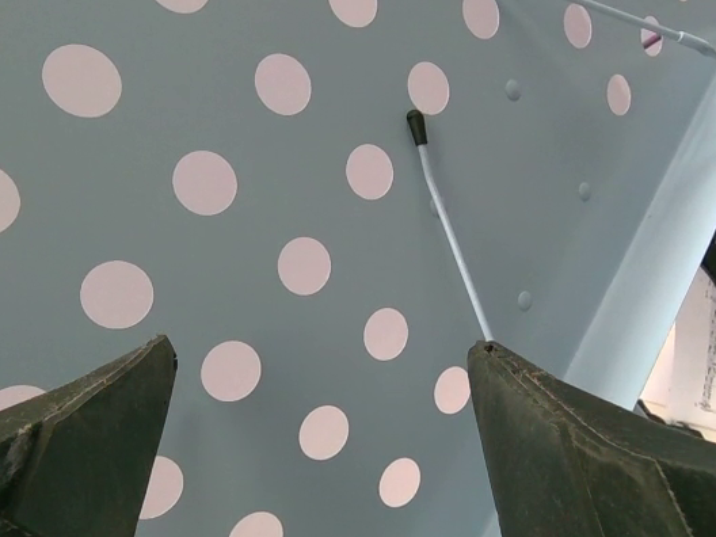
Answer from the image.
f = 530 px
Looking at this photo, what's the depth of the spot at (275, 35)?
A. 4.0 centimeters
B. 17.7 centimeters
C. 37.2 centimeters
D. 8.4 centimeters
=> B.
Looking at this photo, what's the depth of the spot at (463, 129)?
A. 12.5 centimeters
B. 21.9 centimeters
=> B.
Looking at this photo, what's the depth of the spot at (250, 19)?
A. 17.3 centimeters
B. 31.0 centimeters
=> A.
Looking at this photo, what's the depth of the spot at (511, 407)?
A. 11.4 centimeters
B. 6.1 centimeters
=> A.
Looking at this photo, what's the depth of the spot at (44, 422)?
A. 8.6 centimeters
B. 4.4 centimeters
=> A.
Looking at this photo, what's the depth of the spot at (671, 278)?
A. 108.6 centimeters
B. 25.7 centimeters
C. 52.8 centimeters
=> B.
